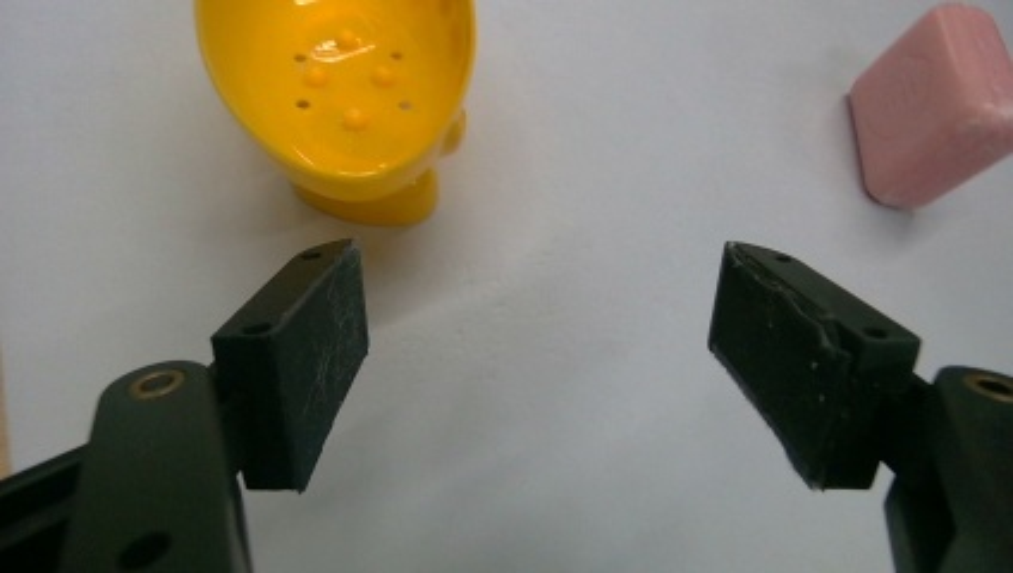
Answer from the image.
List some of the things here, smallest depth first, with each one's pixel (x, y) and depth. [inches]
yellow plastic soap dish: [357, 101]; 6.5 in
pink soap bar: [935, 111]; 8.0 in

